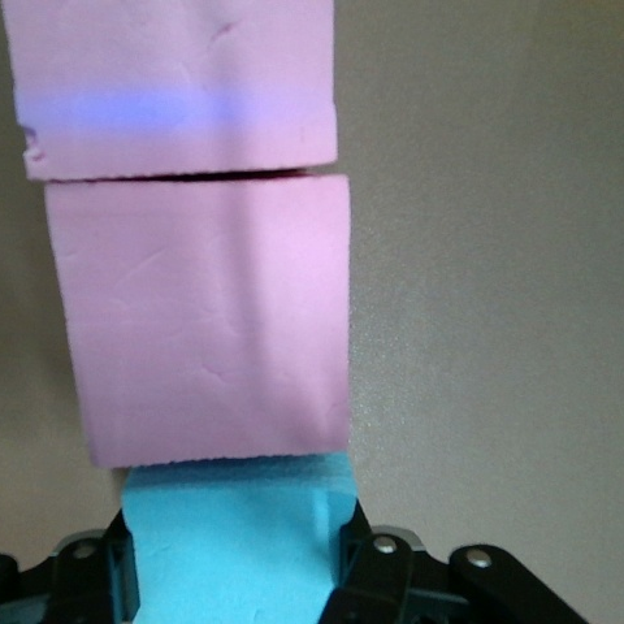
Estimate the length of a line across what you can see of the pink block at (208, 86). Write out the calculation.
True span: about 5.8 cm
Edges: (16, 90), (332, 84)
Apparent span = sqrt((332 - 16)^2 + (90 - 84)^2) = 316 px
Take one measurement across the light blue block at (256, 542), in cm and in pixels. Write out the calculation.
True span: about 4.7 cm
Edges: (135, 549), (336, 538)
Apparent span = sqrt((336 - 135)^2 + (549 - 538)^2) = 201 px
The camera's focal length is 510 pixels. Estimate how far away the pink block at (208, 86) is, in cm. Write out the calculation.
Distance = focal length * true span / apparent span = 510 * 5.8 / 316 = 9.4 cm
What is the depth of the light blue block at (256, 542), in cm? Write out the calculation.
Distance = focal length * true span / apparent span = 510 * 4.7 / 201 = 11.9 cm
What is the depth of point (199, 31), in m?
0.090
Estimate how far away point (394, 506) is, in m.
0.195
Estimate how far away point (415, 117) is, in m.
0.155
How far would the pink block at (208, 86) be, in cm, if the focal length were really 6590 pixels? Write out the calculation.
Distance = focal length * true span / apparent span = 6590 * 5.8 / 316 = 121.0 cm
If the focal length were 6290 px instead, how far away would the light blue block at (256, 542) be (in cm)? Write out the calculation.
Distance = focal length * true span / apparent span = 6290 * 4.7 / 201 = 147.1 cm
